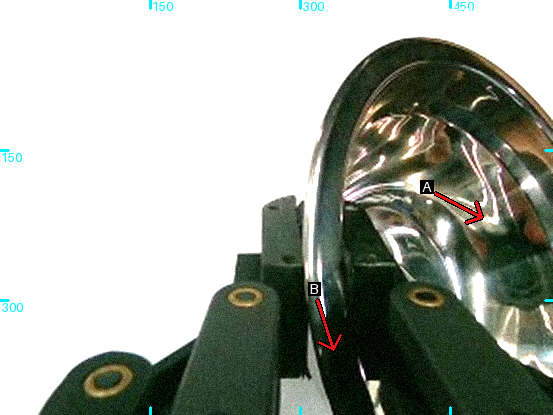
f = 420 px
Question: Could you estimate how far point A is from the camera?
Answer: 163 millimetres

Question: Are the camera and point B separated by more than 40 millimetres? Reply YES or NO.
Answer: YES

